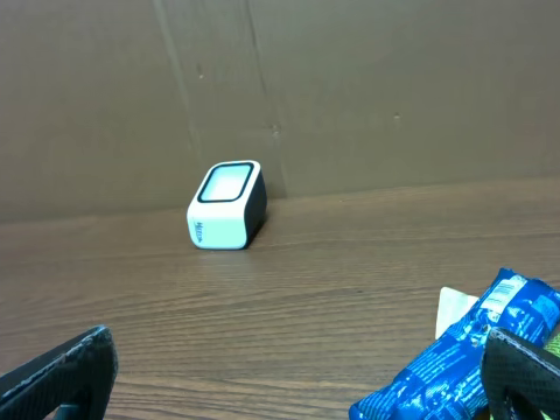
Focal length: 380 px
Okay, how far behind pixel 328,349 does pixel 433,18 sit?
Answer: ~16.7 cm
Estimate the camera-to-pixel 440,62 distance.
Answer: ~52.2 cm
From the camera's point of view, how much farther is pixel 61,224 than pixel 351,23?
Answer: ~23.9 cm
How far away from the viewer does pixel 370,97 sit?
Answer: ~56.6 cm
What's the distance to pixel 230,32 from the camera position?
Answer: ~57.4 cm
